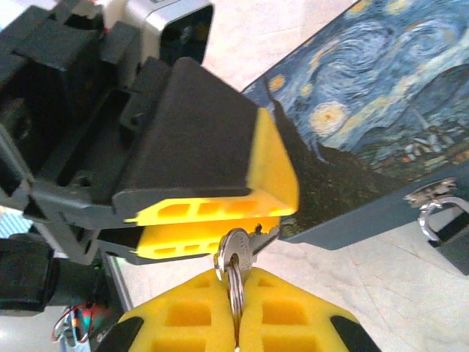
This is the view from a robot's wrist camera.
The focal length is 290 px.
Question: Consider two statements: the padlock located at column 454, row 233 is to the right of the key located at column 236, row 253, and the padlock located at column 454, row 233 is to the left of the key located at column 236, row 253. Which statement holds, the first claim or the second claim?
Answer: The first claim

Question: If the padlock located at column 454, row 233 slid sideways at a constant speed, which way, right or left, would get it out of the photo later?
Answer: Left

Question: Suppose the padlock located at column 454, row 233 and the key located at column 236, row 253 were aligned directly in front of the lens, one behind the other. Which would be hidden, the key located at column 236, row 253 or the padlock located at column 454, row 233?
Answer: The padlock

